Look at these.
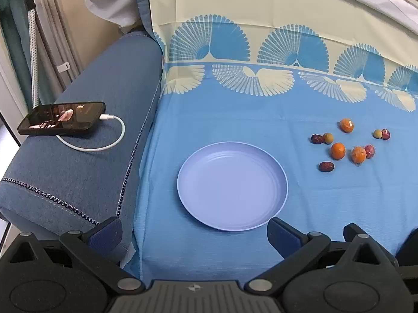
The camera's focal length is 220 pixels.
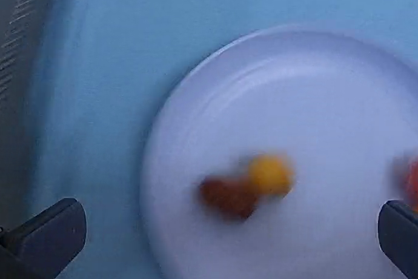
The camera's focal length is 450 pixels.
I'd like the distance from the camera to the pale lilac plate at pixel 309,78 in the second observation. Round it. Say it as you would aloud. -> Twenty-nine centimetres
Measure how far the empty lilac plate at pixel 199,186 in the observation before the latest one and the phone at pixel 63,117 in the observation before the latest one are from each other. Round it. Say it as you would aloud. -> Twenty-seven centimetres
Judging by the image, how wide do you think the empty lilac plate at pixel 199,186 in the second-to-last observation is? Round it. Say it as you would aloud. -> Twenty centimetres
